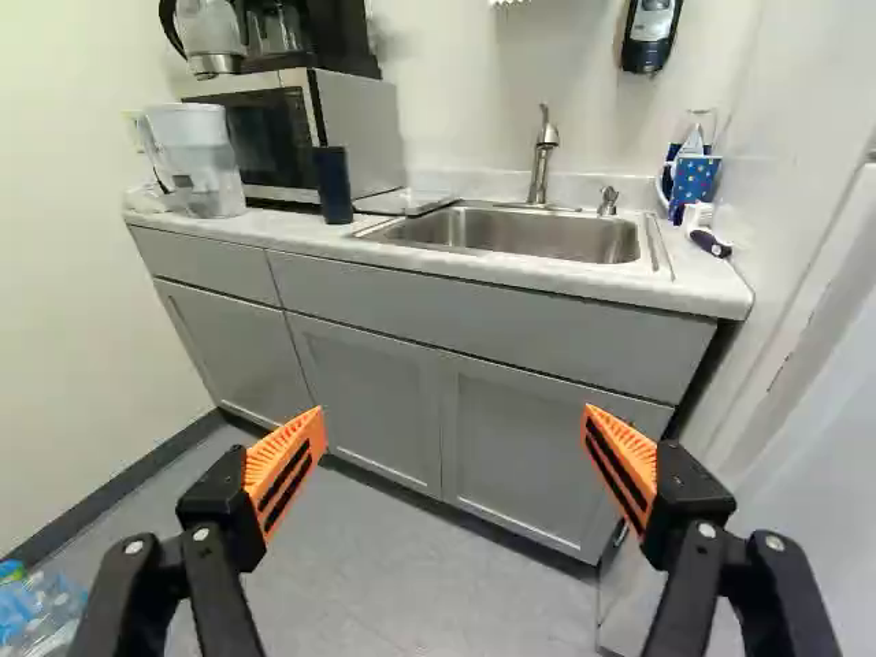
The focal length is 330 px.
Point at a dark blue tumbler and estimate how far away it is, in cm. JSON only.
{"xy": [331, 185], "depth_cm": 76.7}
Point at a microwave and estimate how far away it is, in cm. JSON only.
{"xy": [363, 130], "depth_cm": 91.8}
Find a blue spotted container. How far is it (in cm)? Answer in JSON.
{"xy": [694, 185], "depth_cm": 74.9}
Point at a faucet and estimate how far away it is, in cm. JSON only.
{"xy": [544, 164], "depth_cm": 87.9}
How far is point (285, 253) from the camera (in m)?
0.756
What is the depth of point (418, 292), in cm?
65.3
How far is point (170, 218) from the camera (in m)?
0.903
